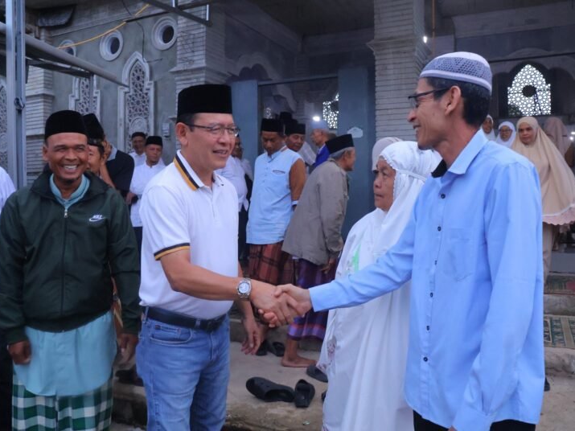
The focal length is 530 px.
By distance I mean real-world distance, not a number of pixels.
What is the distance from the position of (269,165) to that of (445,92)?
11.9 ft

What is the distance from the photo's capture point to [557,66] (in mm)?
10643

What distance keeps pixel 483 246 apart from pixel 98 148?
321 cm

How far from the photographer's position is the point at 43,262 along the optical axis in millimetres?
2559

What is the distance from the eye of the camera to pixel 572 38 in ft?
33.5

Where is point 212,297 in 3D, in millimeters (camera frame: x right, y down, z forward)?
(-299, 330, 2116)

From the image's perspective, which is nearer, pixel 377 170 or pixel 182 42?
pixel 377 170

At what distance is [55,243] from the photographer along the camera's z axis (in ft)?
8.43

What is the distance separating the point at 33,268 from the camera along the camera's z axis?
2567 mm

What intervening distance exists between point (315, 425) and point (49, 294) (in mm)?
1901

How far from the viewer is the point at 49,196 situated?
2598mm

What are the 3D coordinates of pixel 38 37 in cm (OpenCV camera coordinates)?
(-533, -381, 1133)

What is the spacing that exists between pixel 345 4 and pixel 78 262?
30.1ft

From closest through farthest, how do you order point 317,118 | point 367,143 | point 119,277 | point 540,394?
point 540,394
point 119,277
point 367,143
point 317,118

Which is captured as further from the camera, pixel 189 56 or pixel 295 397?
pixel 189 56

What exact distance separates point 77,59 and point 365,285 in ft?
13.0

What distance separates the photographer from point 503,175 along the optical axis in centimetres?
156

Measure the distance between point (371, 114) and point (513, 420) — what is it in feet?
20.3

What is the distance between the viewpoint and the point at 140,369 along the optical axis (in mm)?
2297

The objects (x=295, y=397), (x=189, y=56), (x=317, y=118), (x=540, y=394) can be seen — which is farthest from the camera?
(x=317, y=118)

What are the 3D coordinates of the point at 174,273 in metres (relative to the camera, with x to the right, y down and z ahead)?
(-0.44, 0.23, 2.05)

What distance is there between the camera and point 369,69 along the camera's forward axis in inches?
303

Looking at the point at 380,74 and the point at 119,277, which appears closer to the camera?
the point at 119,277
